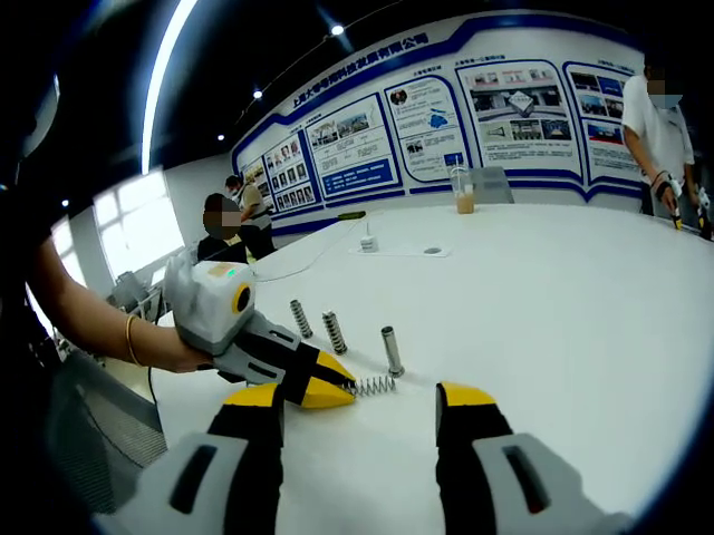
1. What's the distance to the point at x=430, y=343 from the camera position, in cm? A rough figure will do. Return JSON.
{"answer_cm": 25}
2. For this image, determine the depth of the point at x=373, y=74. Report lengths in cm. A rough figure will do. Return JSON.
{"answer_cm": 176}
3. Depth estimate for the point at x=392, y=153, please. Report lengths in cm. A rough figure will do. Return JSON.
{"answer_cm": 217}
4. Which sits in front relative to the camera, the point at x=546, y=182 or the point at x=231, y=165? Return JSON.
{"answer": "point at x=546, y=182"}
5. What's the z-distance of the point at x=393, y=392 from the camera, in cm? A rough figure will do. Return JSON.
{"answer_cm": 20}
6. What's the camera depth reading for the point at x=387, y=362, in cm? A rough figure will do. Return JSON.
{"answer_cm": 24}
